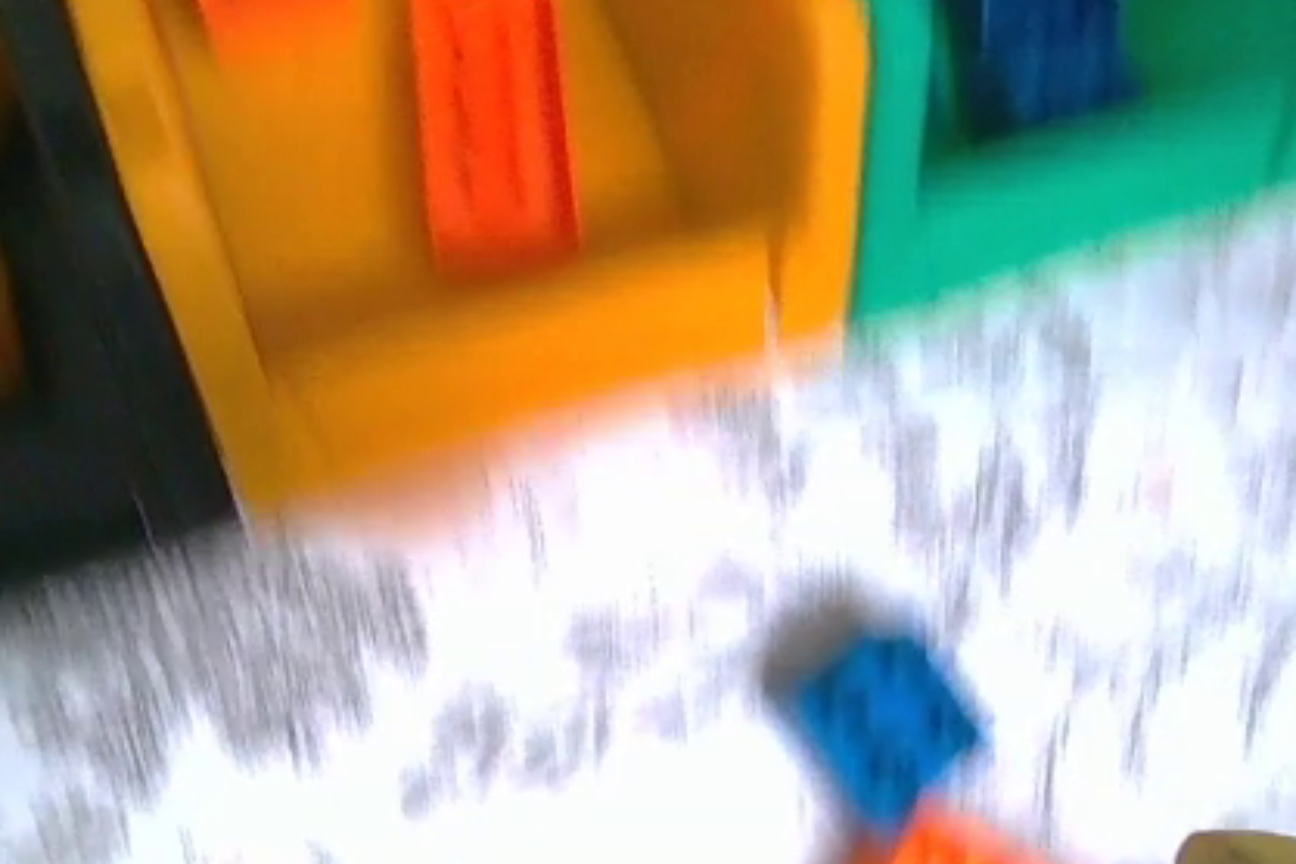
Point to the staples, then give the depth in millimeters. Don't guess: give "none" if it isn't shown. none
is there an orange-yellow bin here yes
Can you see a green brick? no
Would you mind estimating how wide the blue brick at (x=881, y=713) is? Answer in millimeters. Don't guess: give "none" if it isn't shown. 33 mm
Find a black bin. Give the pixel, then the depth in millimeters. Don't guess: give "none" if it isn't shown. (x=76, y=234), 174 mm
